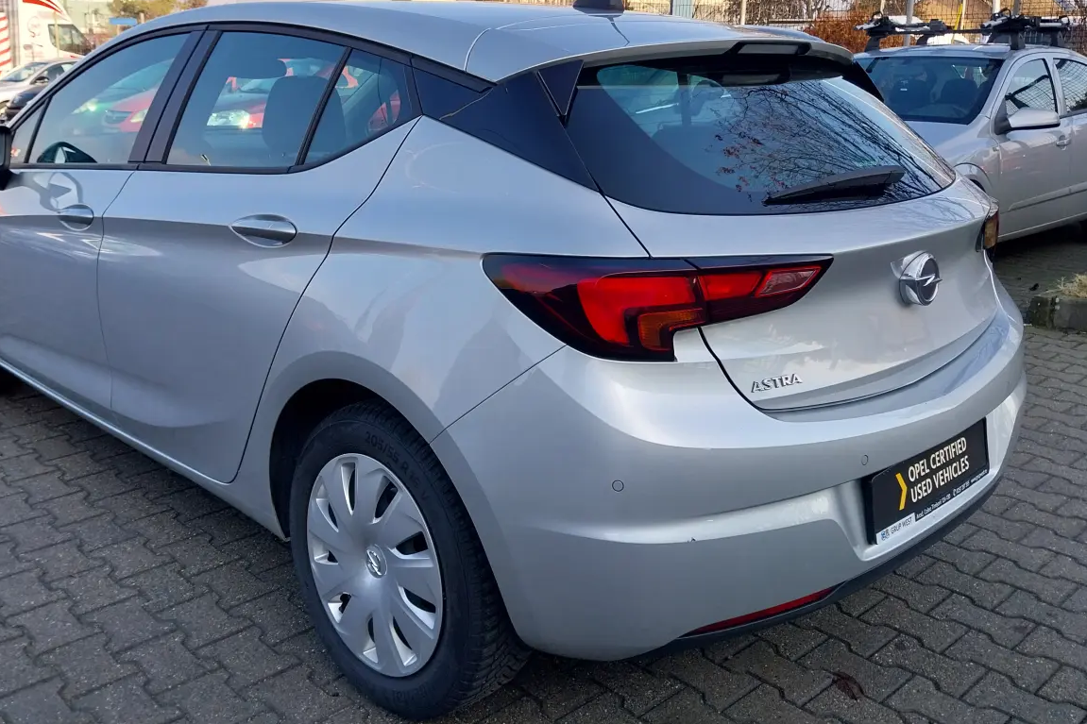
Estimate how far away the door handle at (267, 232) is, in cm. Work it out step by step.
Edges: (231, 229), (296, 229)
Real size ≈ 13.8 cm
Size in pixels = 296 − 231 = 65 px
Focal length ≈ 1020 px
Depth = focal length × real size / size in pixels = 1020 × 13.8 / 65 = 216.6 cm
